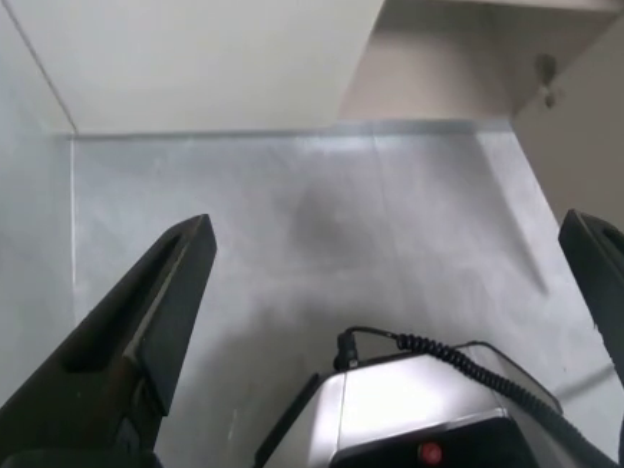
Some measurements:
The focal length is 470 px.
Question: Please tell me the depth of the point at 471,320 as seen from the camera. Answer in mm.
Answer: 891 millimetres

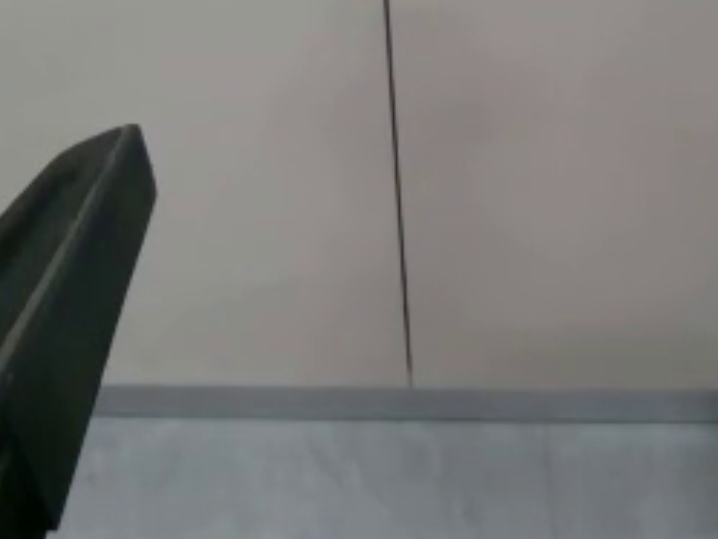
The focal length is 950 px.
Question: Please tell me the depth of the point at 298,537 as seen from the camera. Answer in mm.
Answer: 839 millimetres

